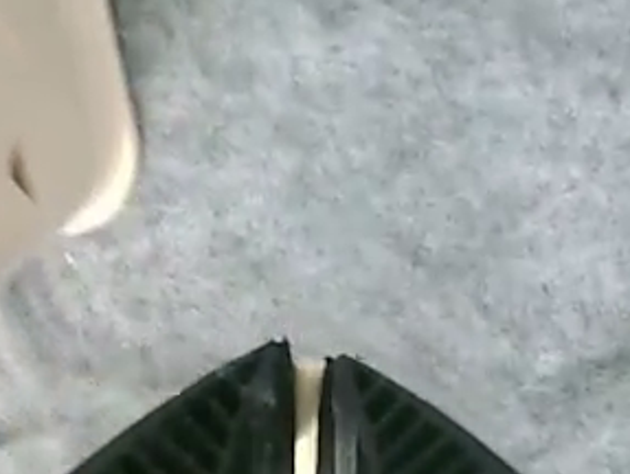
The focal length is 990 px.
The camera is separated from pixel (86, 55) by 19 centimetres.
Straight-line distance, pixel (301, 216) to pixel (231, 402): 9 centimetres.
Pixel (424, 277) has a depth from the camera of 21 centimetres.
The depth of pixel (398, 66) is 19 centimetres.
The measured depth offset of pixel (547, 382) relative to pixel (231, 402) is 9 centimetres.
